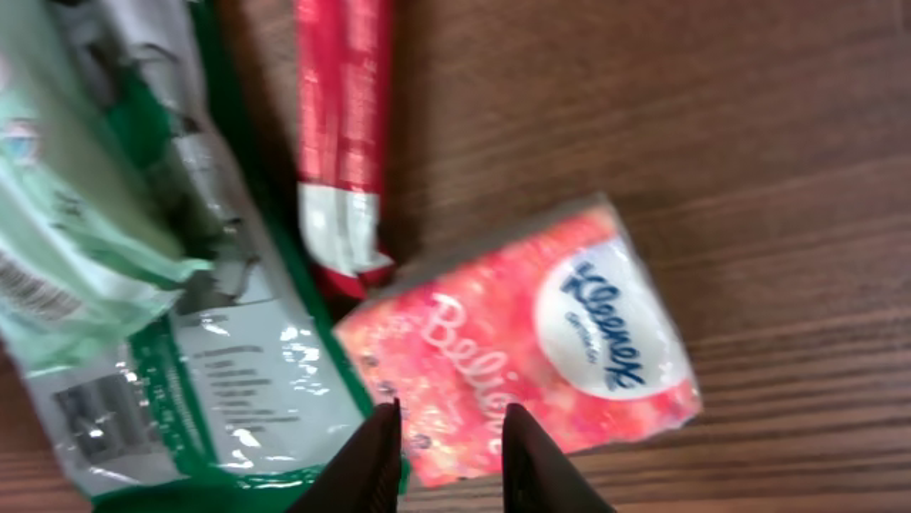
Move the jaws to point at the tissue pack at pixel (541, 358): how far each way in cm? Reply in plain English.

Adjust 2.0 cm to the right and 0.7 cm up.

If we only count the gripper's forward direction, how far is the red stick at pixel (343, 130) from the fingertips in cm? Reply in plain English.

4.6 cm in the pointing direction.

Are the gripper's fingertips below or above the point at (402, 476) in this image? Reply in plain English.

The gripper's fingertips appear above the point at (402, 476) in the image.

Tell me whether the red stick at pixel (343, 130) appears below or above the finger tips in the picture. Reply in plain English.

In the picture, the red stick at pixel (343, 130) is above the finger tips.

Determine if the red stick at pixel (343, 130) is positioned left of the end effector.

yes

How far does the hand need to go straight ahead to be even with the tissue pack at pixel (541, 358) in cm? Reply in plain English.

1.3 cm from the fingertips.

